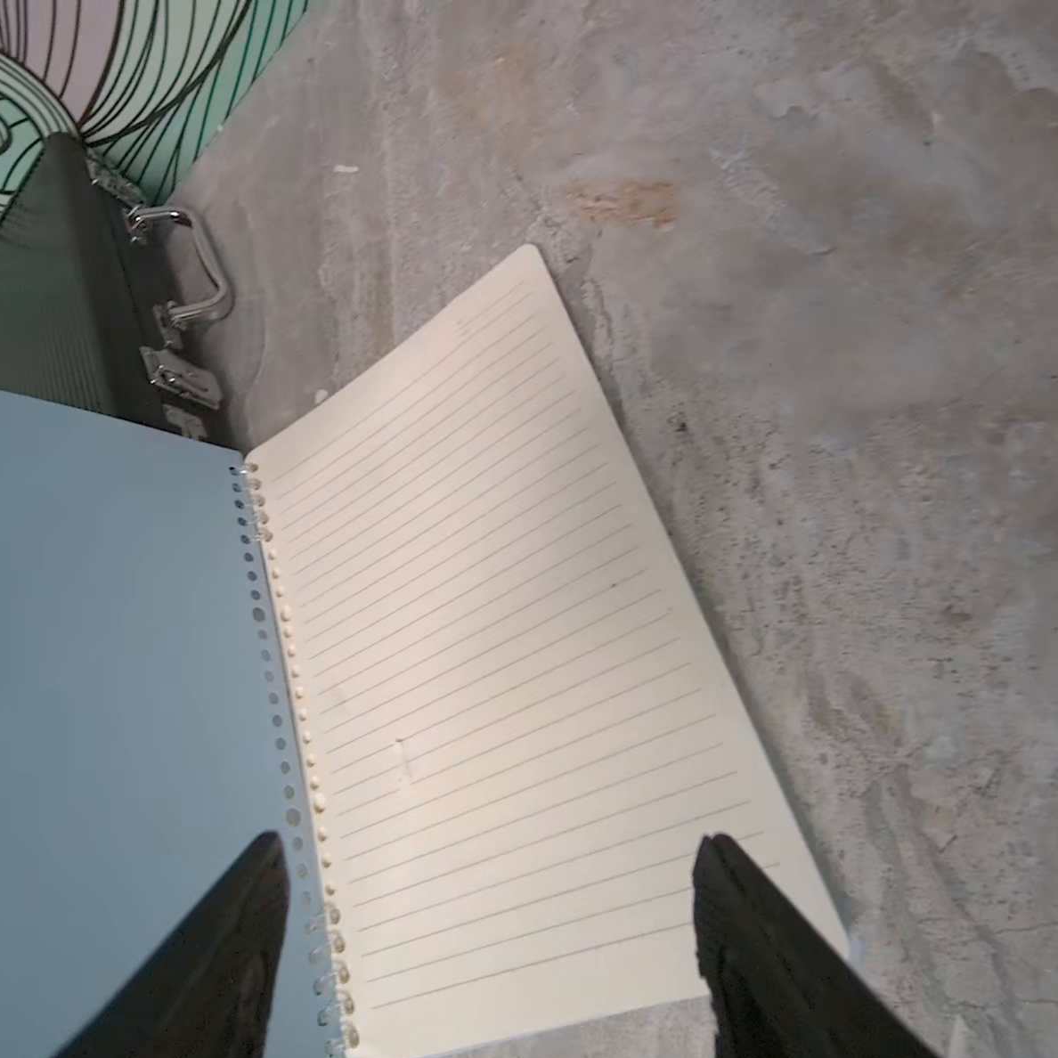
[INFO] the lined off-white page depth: 223mm
